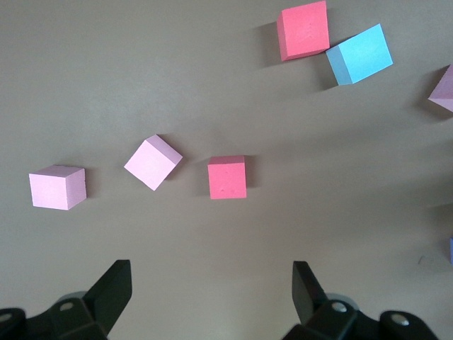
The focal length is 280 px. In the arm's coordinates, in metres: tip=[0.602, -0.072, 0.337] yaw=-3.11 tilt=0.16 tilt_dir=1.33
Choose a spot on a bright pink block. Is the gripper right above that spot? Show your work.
Bright pink block: pixel (227, 169)
Going straight down, the gripper lands at: (229, 169)
Offset right in the image ≈ -0.004 m
Offset up in the image ≈ 0.000 m
Image right, in the arm's axes = (cos(yaw), sin(yaw)) = (cos(-3.11), sin(-3.11)) = (-1.000, -0.032)
Image up, in the arm's axes = (-sin(yaw), cos(yaw)) = (0.032, -1.000)
Move = offset right × image right + offset up × image up = -0.004 × (-1.000, -0.032) + 0.000 × (0.032, -1.000) = (0.004, 0.000) m
Target = tip + move = (0.602, -0.072) + (0.004, 0.000) = (0.606, -0.072) m
Distance to move = √(0.004² + 0.000²) = 0.004 m
Lined up (within 0.02 m)? 0.004 < 0.02, so yes
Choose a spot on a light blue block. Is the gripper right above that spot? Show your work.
Light blue block: pixel (361, 56)
Going straight down, the gripper lands at: (229, 169)
Offset right in the image ≈ 0.190 m
Offset up in the image ≈ 0.165 m
Image right, in the arm's axes = (cos(yaw), sin(yaw)) = (cos(-3.11), sin(-3.11)) = (-1.000, -0.032)
Image up, in the arm's axes = (-sin(yaw), cos(yaw)) = (0.032, -1.000)
Move = offset right × image right + offset up × image up = 0.190 × (-1.000, -0.032) + 0.165 × (0.032, -1.000) = (-0.185, -0.171) m
Target = tip + move = (0.602, -0.072) + (-0.185, -0.171) = (0.417, -0.243) m
Distance to move = √((-0.185)² + (-0.171)²) = 0.252 m
Lined up (within 0.02 m)? 0.252 ≥ 0.02, so no
